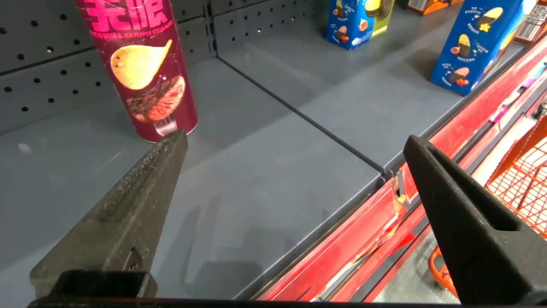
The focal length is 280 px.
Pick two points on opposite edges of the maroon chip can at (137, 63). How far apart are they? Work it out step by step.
True size ≈ 5.7 cm
Opposite edges: (110, 76), (180, 43)
Size in pixels = √((180 − 110)² + (76 − 43)²) = 77 px
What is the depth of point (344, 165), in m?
0.23
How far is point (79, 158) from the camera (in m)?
0.23
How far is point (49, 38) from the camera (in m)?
0.24
